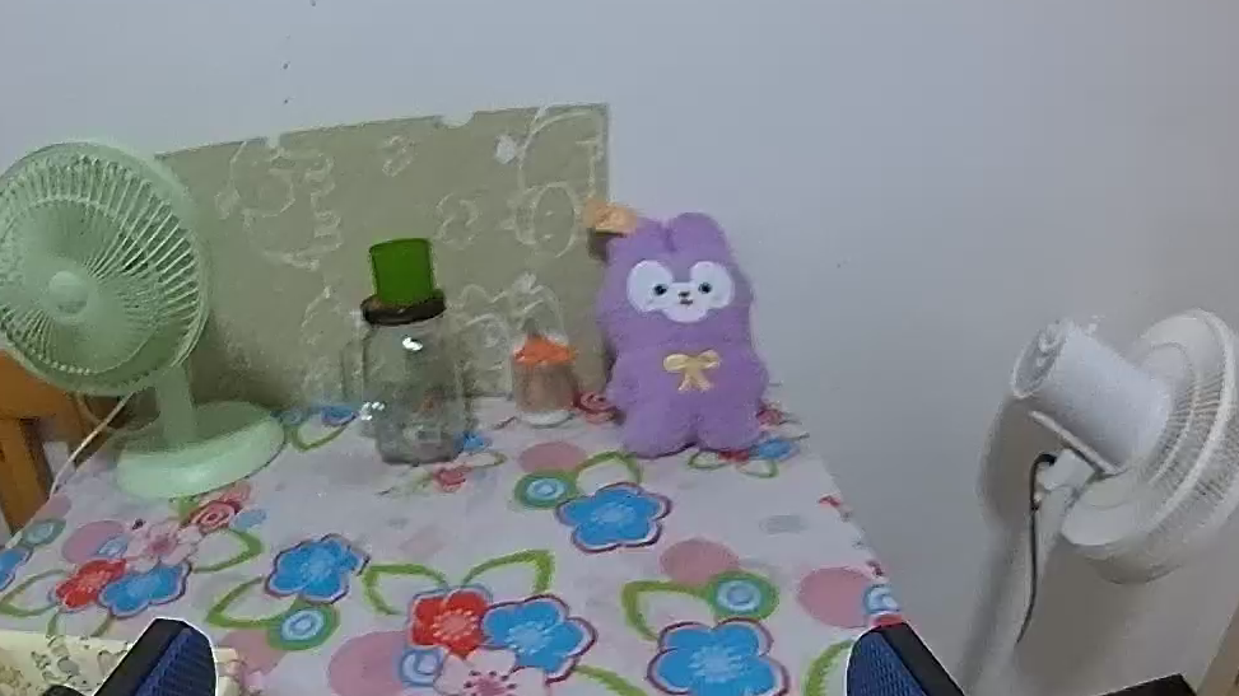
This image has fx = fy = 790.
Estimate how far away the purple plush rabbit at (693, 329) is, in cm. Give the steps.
Real span: about 13.0 cm
Edges: (601, 336), (751, 325)
Span in pixels = sqrt((751 - 601)^2 + (336 - 325)^2) = 150 px
Depth = focal length * real span / span in pixels = 790 * 13.0 / 150 = 68.5 cm
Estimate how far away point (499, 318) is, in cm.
77.0
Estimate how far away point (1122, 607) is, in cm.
91.9
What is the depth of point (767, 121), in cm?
67.9
